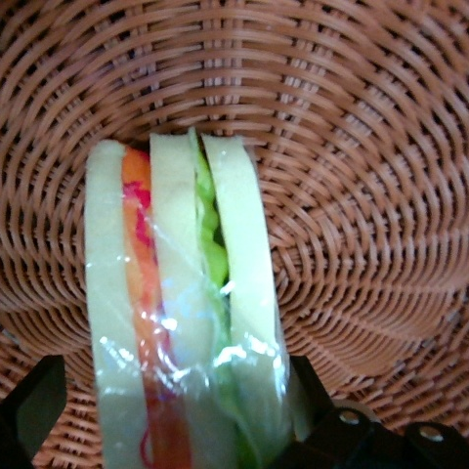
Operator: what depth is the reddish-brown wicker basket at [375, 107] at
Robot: 121 mm
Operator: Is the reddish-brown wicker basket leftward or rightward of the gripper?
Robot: Right
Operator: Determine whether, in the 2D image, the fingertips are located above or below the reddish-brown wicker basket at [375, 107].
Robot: Below
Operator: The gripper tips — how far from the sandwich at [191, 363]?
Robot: 70 mm
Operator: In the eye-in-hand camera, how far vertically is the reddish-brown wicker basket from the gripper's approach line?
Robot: Up 100 mm
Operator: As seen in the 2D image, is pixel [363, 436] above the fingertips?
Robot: No
